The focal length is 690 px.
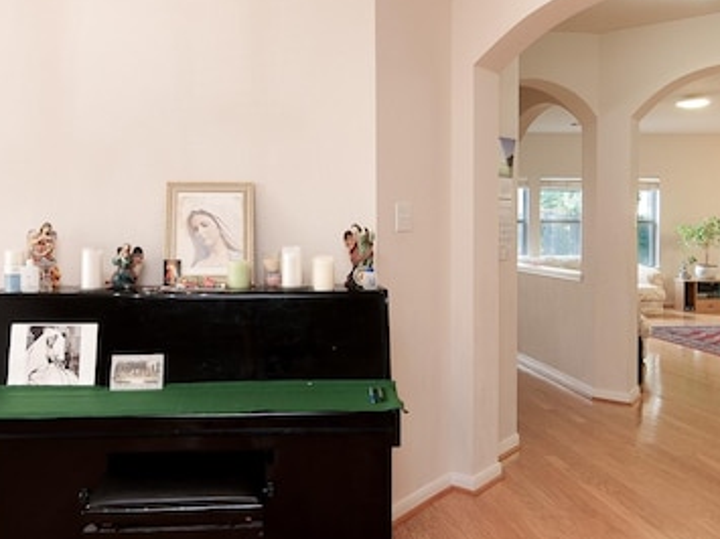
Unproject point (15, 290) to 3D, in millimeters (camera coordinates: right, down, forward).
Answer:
(-1353, 83, 2596)

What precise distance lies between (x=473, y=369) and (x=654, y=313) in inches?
308

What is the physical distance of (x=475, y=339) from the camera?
357 centimetres

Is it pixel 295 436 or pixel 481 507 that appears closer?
pixel 295 436

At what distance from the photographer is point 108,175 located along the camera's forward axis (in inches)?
112

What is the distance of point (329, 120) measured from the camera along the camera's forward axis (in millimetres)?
2978

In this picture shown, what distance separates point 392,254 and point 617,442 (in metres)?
2.25

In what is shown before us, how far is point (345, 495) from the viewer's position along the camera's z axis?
2687 mm

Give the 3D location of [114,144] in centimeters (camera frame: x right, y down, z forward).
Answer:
(-105, -54, 284)

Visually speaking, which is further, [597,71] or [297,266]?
[597,71]

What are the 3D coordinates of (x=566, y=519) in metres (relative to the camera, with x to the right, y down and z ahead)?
(0.95, 1.15, 3.38)

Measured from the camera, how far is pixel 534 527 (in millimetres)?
3281

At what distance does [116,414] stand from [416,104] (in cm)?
194

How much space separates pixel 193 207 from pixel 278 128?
506 millimetres

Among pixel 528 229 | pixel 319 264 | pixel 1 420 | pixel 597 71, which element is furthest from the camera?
pixel 528 229

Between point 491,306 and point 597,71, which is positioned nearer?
point 491,306

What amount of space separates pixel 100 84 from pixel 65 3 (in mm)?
373

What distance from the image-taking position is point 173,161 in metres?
2.88

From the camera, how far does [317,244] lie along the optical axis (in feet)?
9.85

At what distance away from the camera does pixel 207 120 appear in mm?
2893

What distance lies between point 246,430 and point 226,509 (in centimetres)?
26

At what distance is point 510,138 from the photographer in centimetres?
431

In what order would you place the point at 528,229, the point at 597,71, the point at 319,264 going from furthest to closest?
the point at 528,229 > the point at 597,71 > the point at 319,264
